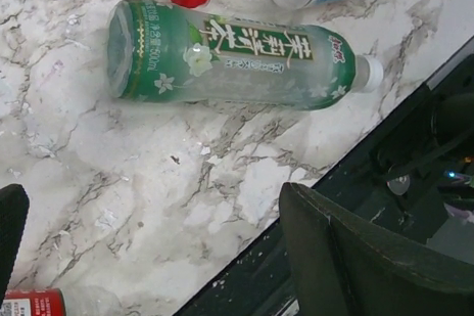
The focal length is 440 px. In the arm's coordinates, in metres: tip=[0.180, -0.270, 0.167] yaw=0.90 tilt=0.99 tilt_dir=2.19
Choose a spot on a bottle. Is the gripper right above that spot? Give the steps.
Bottle: pixel (186, 55)
Where the gripper would land: (67, 177)
Error right in the image ≈ 0.058 m
Error up in the image ≈ 0.073 m
Image right, in the arm's axes = (cos(yaw), sin(yaw)) = (cos(0.90), sin(0.90)) = (0.622, 0.783)
Image up, in the arm's axes = (-sin(yaw), cos(yaw)) = (-0.783, 0.622)
Move = error right × image right + error up × image up = 0.058 × (0.622, 0.783) + 0.073 × (-0.783, 0.622) = (-0.021, 0.091) m
Target = tip + move = (0.180, -0.270) + (-0.021, 0.091) = (0.159, -0.179) m
Distance to move = √((-0.021)² + 0.091²) = 0.093 m
Lined up (within 0.02 m)? 0.093 ≥ 0.02, so no
